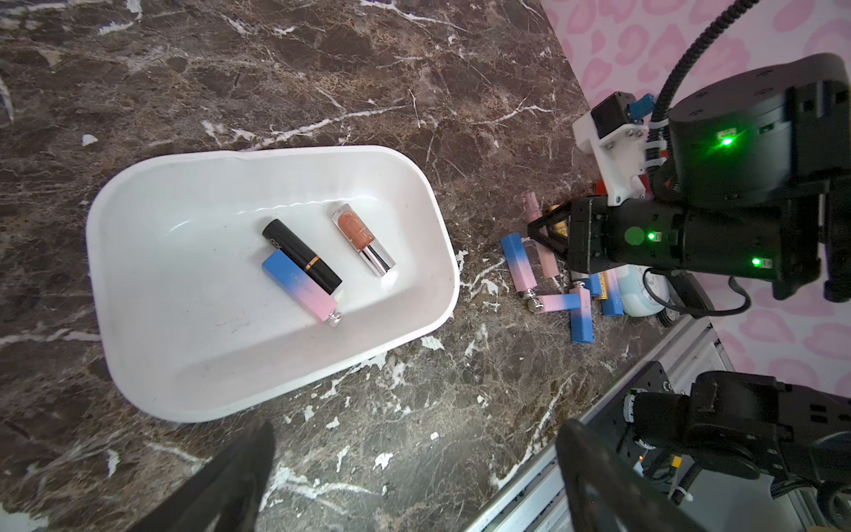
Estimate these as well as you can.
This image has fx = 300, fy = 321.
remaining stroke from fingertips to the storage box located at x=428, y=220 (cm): 22
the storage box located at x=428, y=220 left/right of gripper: right
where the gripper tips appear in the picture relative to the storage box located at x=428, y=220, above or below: below
